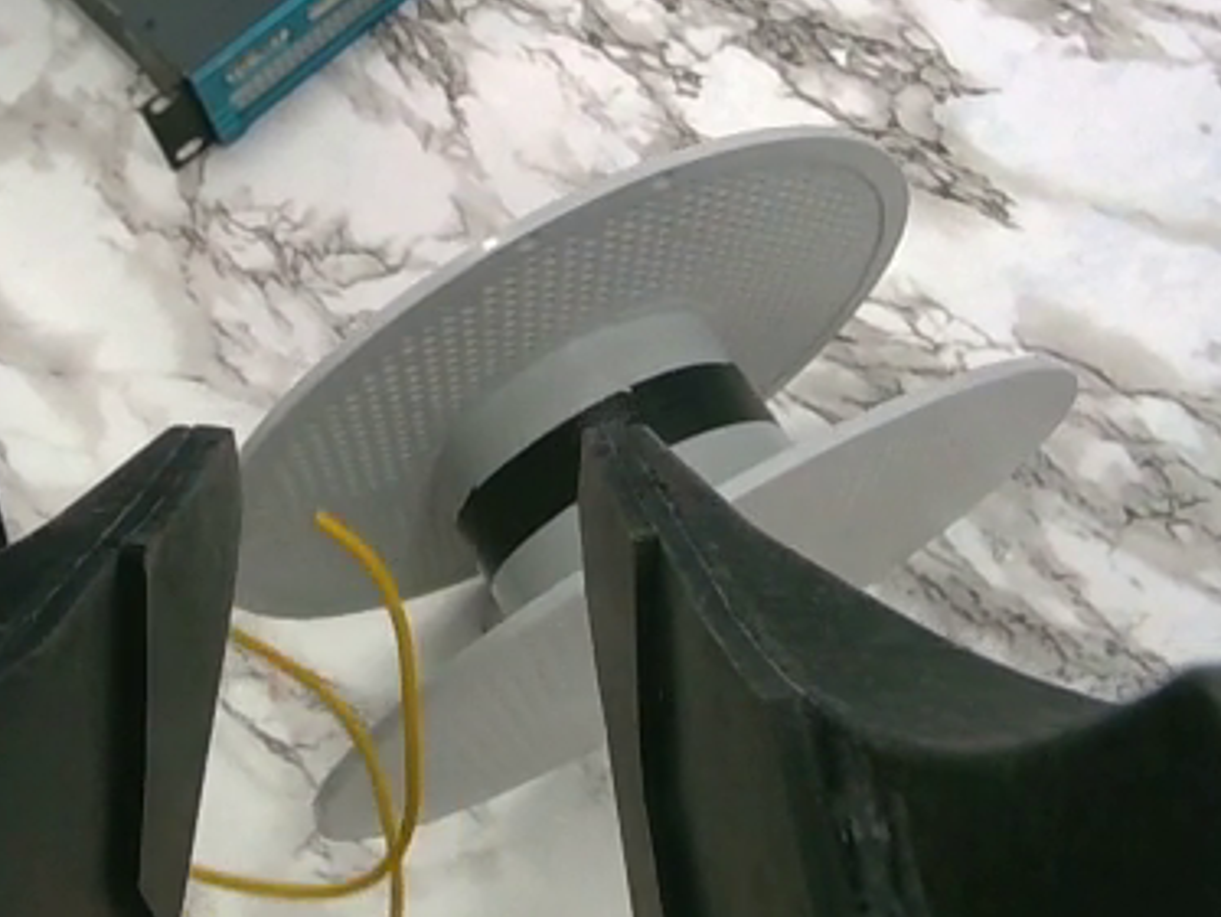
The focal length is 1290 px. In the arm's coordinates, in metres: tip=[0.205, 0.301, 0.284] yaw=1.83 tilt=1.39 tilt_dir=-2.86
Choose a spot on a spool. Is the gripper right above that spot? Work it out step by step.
Spool: pixel (612, 334)
Spot straight below the gripper: (487, 658)
Gap right in the picture: about 0.027 m
Gap up in the picture: about 0.081 m
Picture right, in the arm's axes = (cos(yaw), sin(yaw)) = (cos(1.83), sin(1.83)) = (-0.256, 0.967)
Picture up, in the arm's axes = (-sin(yaw), cos(yaw)) = (-0.967, -0.256)
Move = gap right * picture right + gap up * picture up = 0.027 * (-0.256, 0.967) + 0.081 * (-0.967, -0.256) = (-0.085, 0.005) m
Target = tip + move = (0.205, 0.301) + (-0.085, 0.005) = (0.120, 0.306) m
Length of the move = sqrt((-0.085)^2 + 0.005^2) = 0.085 m
Lined up (within 0.02 m)? 0.085 >= 0.02, so no
